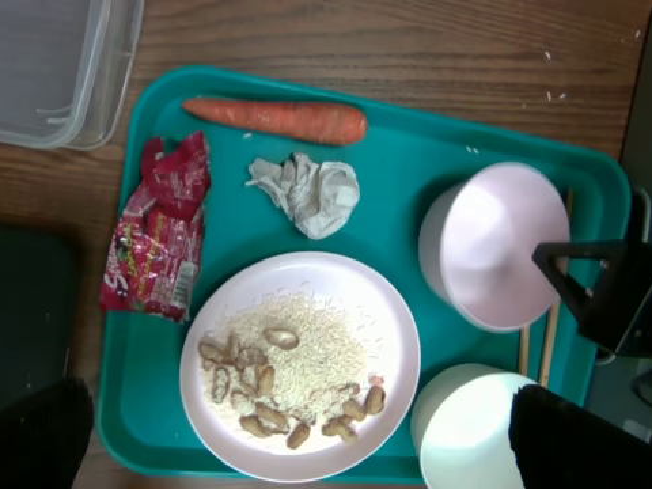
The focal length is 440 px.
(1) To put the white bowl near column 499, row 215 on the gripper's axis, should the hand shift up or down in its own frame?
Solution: For pointing at the white bowl near column 499, row 215, the required vertical shift in the tool frame is down.
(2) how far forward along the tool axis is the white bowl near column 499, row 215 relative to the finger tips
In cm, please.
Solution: Still 25.6 centimeters.
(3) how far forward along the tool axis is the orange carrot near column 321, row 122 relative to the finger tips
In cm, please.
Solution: Still 24.1 centimeters.
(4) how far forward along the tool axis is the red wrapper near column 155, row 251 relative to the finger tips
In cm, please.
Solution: Still 19.8 centimeters.
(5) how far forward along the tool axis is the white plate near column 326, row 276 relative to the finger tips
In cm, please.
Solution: Still 22.4 centimeters.
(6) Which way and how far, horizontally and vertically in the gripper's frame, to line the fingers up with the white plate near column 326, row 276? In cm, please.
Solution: Shift 1.9 centimeters to the right and 9.9 centimeters down.
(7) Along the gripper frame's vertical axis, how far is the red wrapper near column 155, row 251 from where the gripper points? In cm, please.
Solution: The up/down move of the end effector in its own frame that lines it up with the red wrapper near column 155, row 251 is 6.5 centimeters down.
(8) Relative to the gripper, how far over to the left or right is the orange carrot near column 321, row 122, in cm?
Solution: 1.3 centimeters to the right.
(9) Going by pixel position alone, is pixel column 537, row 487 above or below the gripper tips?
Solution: In the image, pixel column 537, row 487 is below the gripper tips.
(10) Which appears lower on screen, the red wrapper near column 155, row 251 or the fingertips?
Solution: The fingertips are lower in the 2D image.
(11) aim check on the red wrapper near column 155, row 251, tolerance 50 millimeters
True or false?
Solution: false
